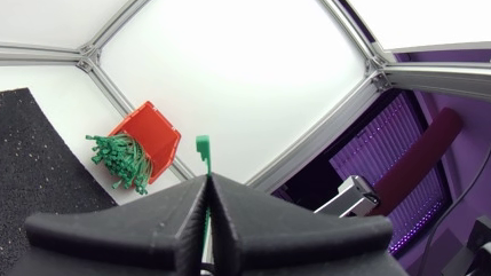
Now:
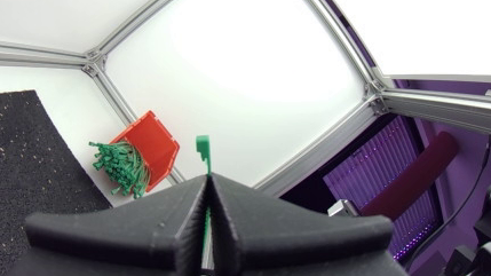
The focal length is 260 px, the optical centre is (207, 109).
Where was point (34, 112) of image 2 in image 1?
[28, 110]
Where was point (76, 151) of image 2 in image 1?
[73, 147]
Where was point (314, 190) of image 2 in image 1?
[321, 172]
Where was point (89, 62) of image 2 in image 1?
[83, 57]
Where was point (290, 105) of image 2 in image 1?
[291, 86]
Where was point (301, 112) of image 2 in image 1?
[303, 93]
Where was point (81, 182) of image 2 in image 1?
[81, 178]
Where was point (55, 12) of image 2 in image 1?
[44, 7]
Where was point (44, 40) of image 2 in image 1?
[34, 38]
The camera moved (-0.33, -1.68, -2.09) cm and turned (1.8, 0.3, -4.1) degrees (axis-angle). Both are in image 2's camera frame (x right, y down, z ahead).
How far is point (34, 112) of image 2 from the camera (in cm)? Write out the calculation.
Same point in image 1: (28, 110)
Lens distortion: too large to triangulate
Depth by eye: about 45.1 cm
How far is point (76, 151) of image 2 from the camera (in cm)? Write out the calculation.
Same point in image 1: (73, 147)
Lens distortion: too large to triangulate
Depth by eye: about 51.8 cm
